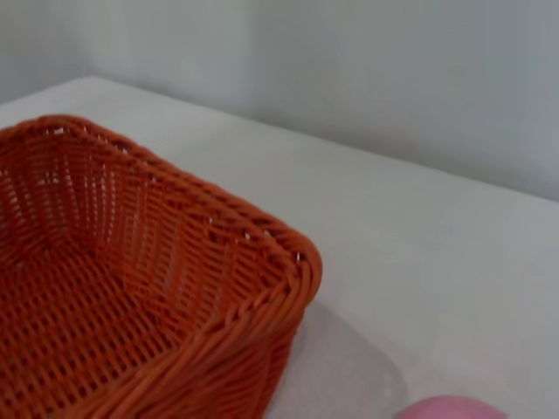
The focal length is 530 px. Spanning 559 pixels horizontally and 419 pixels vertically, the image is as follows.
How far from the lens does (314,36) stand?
46.2 cm

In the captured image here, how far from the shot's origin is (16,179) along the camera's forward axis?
351 mm

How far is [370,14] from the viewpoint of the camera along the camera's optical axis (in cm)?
41.4

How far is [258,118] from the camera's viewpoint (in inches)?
22.26

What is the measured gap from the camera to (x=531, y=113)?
368 mm

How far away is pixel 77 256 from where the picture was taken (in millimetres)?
362

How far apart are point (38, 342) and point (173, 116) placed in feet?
1.144

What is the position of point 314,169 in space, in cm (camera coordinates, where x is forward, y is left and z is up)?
(44.7, -2.5, 3.5)

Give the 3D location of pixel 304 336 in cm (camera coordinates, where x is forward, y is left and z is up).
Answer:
(28.9, -1.0, -6.9)

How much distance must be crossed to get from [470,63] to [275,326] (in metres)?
0.286

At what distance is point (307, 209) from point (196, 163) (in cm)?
14.1

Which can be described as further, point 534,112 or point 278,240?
point 534,112

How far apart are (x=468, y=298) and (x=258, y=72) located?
327 millimetres

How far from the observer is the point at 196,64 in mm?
595

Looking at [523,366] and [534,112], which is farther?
[534,112]

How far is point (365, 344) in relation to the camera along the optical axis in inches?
10.95

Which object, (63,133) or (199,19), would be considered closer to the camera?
(63,133)

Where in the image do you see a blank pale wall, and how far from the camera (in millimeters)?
(394, 69), 423 millimeters
